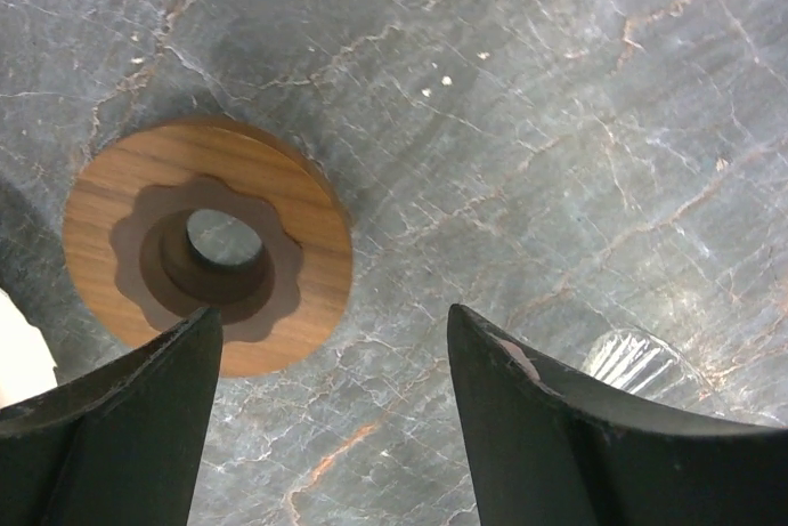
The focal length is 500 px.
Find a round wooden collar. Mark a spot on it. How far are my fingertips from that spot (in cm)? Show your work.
Where the fingertips would meet: pixel (331, 315), depth: about 14.9 cm
Round wooden collar: pixel (191, 166), depth: about 15.2 cm
Ahead = object depth - fingertip depth = 15.2 - 14.9 = 0.3 cm
Right of the fingertips: about -4.3 cm
Down from the fingertips: about -4.6 cm
Straight-line distance = sqrt(ahead^2 + right^2 + down^2) = sqrt(0.3^2 + (-4.3)^2 + (-4.6)^2) = 6.3 cm
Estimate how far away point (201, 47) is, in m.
0.16
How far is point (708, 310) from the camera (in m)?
0.20
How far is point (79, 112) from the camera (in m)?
0.17
